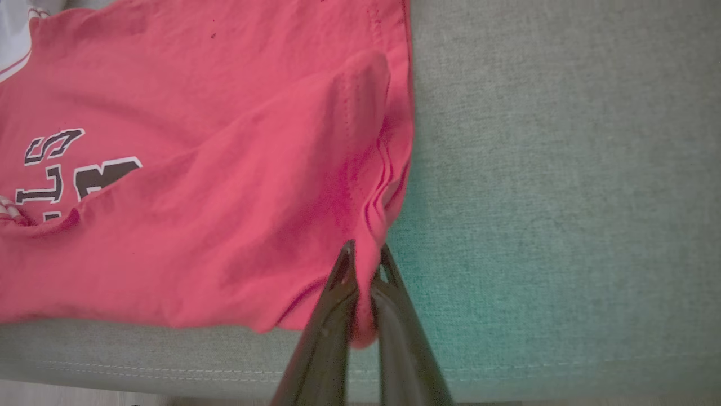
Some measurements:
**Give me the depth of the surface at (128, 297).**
Depth: 5.8 in.

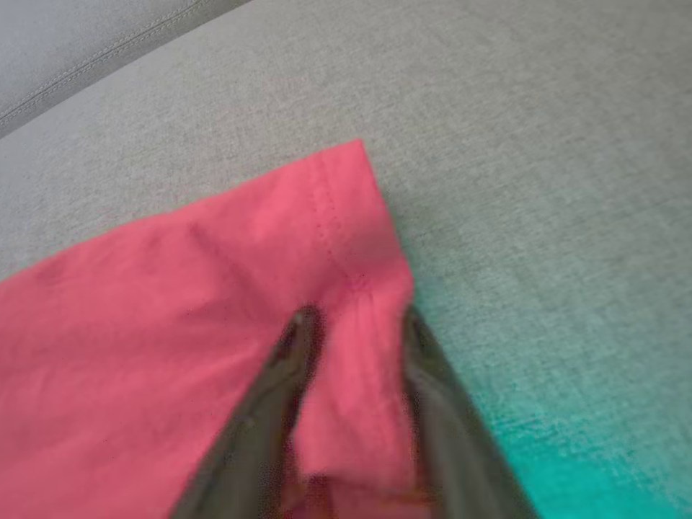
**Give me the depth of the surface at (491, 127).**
Depth: 4.8 in.

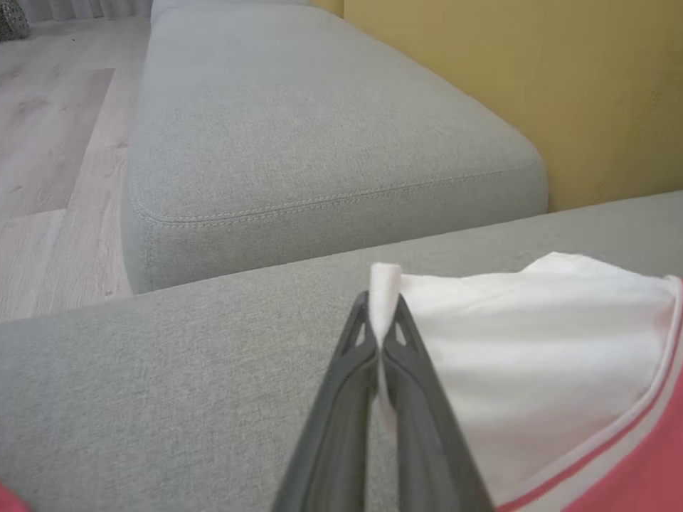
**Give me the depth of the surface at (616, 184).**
Depth: 18.2 in.

